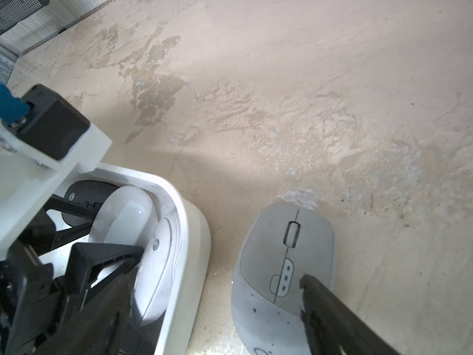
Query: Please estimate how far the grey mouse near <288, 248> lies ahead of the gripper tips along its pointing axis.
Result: 0.040 metres
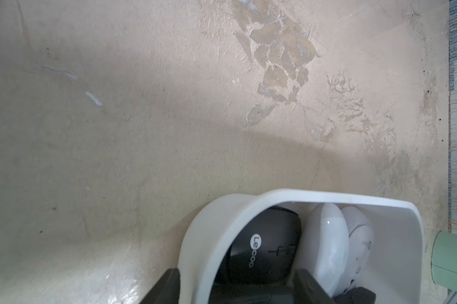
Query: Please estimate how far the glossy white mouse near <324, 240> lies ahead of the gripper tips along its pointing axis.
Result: 0.053 metres
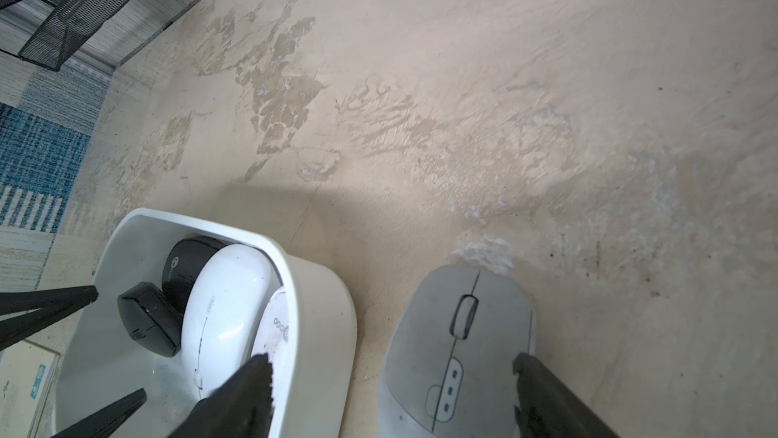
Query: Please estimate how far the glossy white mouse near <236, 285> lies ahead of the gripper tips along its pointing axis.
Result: 0.097 metres
